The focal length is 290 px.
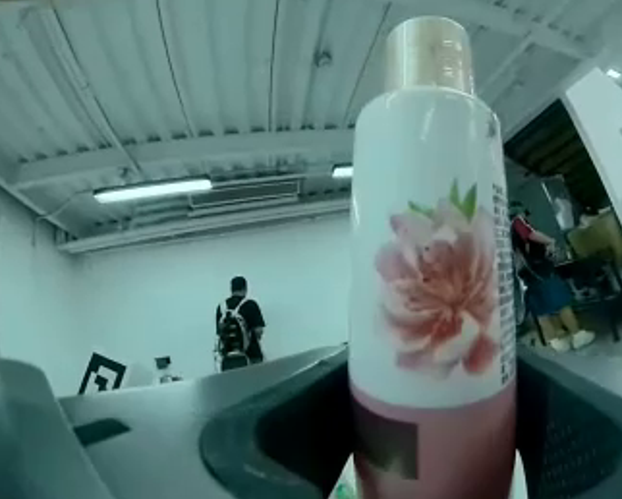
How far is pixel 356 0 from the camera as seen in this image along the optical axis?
1521 mm

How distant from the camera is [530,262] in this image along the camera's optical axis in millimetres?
2078

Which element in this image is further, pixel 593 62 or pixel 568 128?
pixel 568 128

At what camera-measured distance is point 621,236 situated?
1826mm

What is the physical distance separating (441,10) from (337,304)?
3.678 meters

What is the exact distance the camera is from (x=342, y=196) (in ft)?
14.109

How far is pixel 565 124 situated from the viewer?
8.887 feet

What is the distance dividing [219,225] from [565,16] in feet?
14.539

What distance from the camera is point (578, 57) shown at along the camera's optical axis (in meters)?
1.586

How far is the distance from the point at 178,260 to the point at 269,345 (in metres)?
1.610

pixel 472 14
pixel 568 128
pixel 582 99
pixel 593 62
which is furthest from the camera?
pixel 568 128

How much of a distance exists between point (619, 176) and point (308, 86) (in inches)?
133.81

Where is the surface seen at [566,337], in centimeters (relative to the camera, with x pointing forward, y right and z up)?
(218.4, 246.2, -104.3)

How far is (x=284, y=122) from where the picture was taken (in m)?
2.790

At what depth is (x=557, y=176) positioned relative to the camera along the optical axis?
285.2cm

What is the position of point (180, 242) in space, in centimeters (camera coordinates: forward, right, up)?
(419.2, -177.0, 5.9)

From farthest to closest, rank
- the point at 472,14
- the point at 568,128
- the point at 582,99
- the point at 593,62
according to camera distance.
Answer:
the point at 568,128
the point at 582,99
the point at 593,62
the point at 472,14

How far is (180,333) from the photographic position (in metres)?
3.949

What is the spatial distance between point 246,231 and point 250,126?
1.797 meters

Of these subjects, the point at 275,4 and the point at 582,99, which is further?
the point at 582,99

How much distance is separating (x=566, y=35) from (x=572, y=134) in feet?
5.917

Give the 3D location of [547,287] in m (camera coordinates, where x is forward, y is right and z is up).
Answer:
(2.066, 2.070, -0.434)
